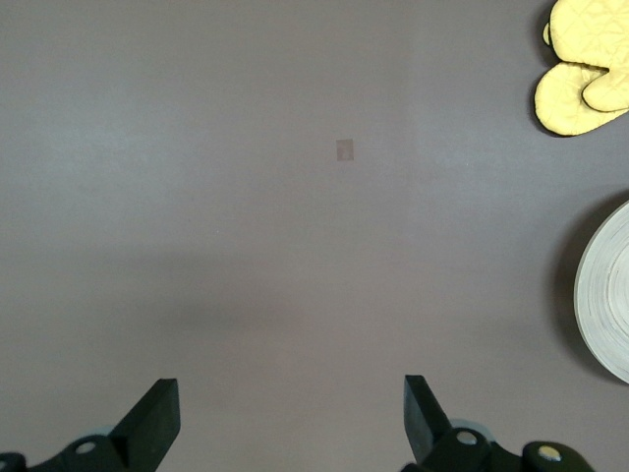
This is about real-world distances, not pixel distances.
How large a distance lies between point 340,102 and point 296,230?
193 millimetres

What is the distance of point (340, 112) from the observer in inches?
21.34

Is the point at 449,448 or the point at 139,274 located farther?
the point at 139,274

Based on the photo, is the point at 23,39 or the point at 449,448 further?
the point at 23,39

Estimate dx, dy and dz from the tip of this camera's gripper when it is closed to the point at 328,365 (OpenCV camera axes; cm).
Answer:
(2.7, 12.7, 41.3)

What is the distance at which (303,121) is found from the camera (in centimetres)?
54.5

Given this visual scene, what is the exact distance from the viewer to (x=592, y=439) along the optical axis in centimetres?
57.0

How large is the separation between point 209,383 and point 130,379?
0.418ft

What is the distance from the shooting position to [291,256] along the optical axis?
0.564 meters

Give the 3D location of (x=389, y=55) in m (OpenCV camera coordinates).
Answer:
(0.101, -0.259, 0.532)

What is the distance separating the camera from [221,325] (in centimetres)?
57.9

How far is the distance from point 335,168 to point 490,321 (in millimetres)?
321

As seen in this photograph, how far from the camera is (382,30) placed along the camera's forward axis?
1.737ft

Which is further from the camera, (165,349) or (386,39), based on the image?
(165,349)

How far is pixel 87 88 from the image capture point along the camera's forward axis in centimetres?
55.4

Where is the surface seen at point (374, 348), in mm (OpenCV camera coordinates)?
(86, 163, 572)

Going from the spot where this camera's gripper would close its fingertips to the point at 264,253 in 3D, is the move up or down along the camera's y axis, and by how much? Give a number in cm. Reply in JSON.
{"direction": "up", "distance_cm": 4.3}

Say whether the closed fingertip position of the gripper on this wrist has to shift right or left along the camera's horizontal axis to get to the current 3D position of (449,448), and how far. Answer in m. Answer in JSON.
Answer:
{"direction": "right", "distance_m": 0.045}

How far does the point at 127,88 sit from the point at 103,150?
99mm

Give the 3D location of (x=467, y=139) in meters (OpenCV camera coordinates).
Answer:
(0.212, -0.143, 0.538)

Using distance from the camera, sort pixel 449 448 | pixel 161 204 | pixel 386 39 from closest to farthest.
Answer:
pixel 449 448
pixel 386 39
pixel 161 204

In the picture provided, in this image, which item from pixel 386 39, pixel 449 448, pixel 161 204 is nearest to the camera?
pixel 449 448

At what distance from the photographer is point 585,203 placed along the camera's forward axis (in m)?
0.538

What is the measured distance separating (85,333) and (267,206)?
353 millimetres

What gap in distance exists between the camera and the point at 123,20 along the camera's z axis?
1.782ft

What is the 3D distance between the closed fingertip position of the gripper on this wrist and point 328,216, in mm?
404

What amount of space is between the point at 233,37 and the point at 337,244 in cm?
33.1
